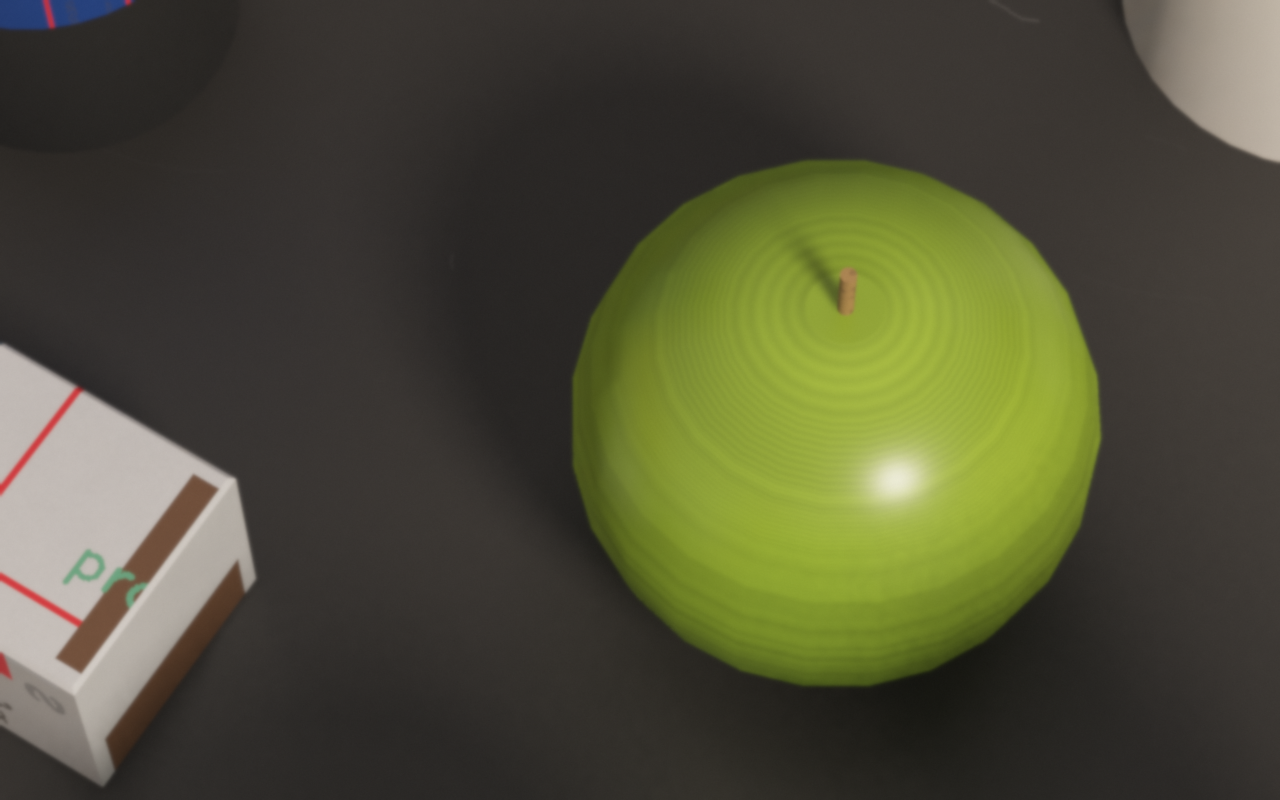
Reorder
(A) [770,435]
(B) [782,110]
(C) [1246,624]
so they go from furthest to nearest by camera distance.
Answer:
1. (B) [782,110]
2. (C) [1246,624]
3. (A) [770,435]

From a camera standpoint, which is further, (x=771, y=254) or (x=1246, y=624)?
(x=1246, y=624)

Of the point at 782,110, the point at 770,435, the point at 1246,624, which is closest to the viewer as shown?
the point at 770,435

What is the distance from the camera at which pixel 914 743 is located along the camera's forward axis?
25.77 inches

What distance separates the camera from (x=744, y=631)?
61.6 centimetres

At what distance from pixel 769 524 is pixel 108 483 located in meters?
0.104

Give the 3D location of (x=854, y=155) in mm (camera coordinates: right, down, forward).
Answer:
(36, -42, 703)

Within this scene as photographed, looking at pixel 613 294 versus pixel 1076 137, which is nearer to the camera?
pixel 613 294

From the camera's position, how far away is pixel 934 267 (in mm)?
610

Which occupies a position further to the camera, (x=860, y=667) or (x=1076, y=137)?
(x=1076, y=137)

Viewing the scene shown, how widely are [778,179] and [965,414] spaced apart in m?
0.050

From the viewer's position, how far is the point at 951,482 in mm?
602

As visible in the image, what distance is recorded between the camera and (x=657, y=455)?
60.9 centimetres

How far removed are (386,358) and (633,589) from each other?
0.076 meters

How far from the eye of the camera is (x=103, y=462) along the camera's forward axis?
63.3cm

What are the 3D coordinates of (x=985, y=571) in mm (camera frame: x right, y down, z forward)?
(51, 25, 611)

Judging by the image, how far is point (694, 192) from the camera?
69.9cm

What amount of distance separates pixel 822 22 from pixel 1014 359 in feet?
0.406

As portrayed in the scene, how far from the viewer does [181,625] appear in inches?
25.39

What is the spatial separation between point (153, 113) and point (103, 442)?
0.282ft

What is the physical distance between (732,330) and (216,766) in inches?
4.54

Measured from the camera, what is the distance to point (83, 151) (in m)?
0.703

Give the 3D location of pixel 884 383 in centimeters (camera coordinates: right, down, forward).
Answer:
(3.6, -0.2, 60.1)
